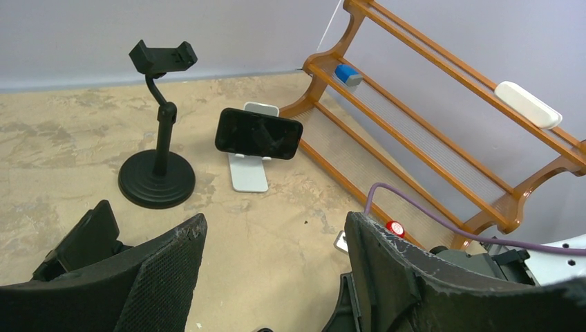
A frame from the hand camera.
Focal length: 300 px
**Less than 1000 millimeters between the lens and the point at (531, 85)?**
Yes.

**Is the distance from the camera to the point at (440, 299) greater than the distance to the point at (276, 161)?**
No.

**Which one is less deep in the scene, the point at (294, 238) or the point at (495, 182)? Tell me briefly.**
The point at (294, 238), I think.

